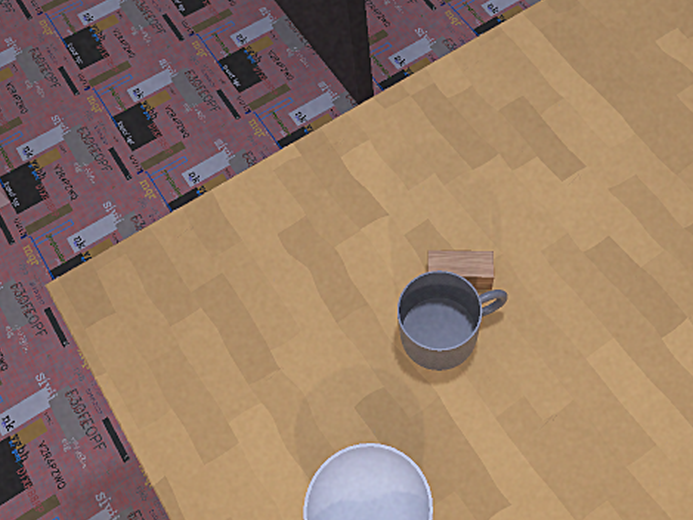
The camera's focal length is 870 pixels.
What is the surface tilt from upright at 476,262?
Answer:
90°
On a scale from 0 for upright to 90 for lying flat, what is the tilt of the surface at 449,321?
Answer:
90°
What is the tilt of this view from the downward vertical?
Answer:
25°
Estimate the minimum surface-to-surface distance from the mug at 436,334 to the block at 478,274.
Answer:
0.9 centimeters
